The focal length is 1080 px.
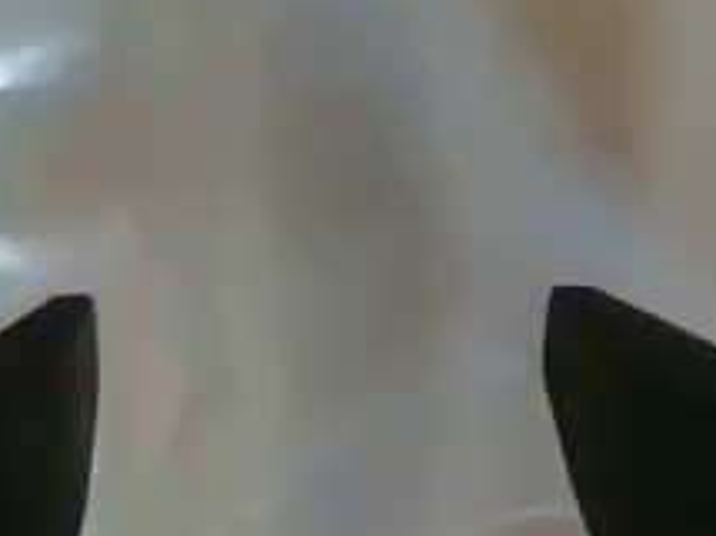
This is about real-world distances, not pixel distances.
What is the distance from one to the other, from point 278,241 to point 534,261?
0.186 feet

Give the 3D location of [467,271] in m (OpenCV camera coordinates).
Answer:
(0.023, 0.000, 0.242)

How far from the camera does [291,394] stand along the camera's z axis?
24.2cm

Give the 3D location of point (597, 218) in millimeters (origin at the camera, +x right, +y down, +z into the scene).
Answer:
(51, -12, 245)

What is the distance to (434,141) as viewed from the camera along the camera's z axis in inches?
9.21

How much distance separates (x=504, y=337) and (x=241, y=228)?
0.064m

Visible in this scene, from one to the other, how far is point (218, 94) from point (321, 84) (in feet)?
0.072

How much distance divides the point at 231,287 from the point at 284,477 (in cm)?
4.5

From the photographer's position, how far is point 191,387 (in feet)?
0.779

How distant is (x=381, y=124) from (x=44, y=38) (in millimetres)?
73

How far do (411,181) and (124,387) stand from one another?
3.01 inches

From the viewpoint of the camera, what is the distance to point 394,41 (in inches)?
8.94

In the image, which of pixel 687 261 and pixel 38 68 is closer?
pixel 38 68

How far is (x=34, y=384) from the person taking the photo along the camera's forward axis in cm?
8.2

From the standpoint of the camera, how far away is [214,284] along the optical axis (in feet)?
0.763

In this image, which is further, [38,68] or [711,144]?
[711,144]

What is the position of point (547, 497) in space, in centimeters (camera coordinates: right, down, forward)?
(4.2, 5.1, 25.9)

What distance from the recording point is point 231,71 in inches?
8.75

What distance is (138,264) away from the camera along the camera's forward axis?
0.749 feet

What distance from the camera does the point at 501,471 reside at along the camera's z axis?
25.6 centimetres
